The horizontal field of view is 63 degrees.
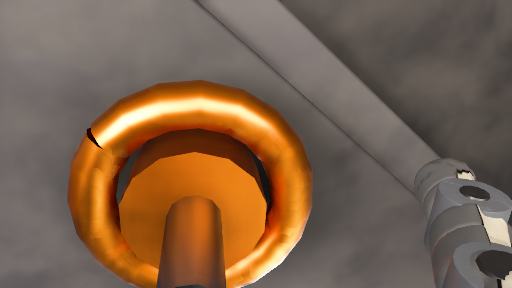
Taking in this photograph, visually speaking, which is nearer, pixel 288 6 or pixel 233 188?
pixel 233 188

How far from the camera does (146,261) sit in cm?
14.0

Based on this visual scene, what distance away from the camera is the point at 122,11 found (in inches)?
5.68

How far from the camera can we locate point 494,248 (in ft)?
0.288

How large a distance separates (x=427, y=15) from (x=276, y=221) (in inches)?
4.42

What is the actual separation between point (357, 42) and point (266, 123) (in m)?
0.076

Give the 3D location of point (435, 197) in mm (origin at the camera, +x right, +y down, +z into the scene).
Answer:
(49, 15, 115)

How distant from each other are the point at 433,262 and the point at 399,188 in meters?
0.092

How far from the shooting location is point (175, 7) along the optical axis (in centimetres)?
14.6

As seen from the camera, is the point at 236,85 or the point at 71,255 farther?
the point at 71,255

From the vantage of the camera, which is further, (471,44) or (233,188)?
(471,44)

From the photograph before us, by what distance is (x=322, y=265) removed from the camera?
20.0 cm

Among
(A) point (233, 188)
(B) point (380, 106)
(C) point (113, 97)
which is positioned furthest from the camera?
(B) point (380, 106)

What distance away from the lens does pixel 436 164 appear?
0.131 metres

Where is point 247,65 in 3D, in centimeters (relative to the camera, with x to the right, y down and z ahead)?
(-0.3, -3.0, 15.7)

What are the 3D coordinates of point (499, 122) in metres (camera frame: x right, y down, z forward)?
(0.121, -0.011, 0.208)

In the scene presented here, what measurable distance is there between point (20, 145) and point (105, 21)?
0.059 metres

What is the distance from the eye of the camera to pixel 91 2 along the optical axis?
0.466 feet

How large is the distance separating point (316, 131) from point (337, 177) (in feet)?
0.081

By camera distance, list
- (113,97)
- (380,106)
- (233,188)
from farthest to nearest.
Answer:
1. (380,106)
2. (113,97)
3. (233,188)

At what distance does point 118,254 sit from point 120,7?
0.085 metres

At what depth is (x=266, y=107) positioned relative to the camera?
0.441ft

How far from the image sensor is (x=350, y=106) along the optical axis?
0.175 m
